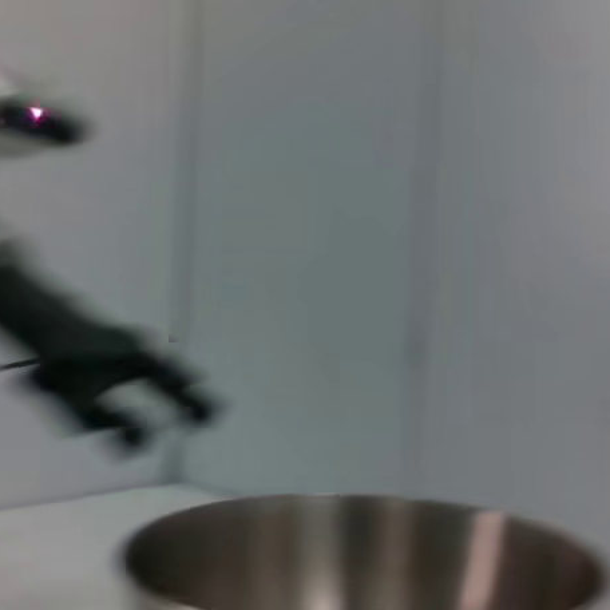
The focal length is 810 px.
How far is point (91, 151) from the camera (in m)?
0.91
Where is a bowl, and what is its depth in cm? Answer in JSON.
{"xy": [361, 563], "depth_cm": 45.5}
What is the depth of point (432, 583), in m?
0.44
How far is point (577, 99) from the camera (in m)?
0.59
